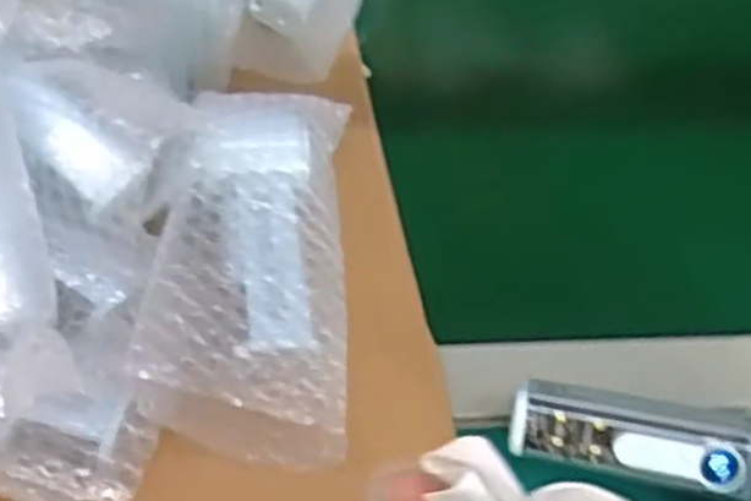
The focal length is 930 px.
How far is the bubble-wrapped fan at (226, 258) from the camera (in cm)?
44.7
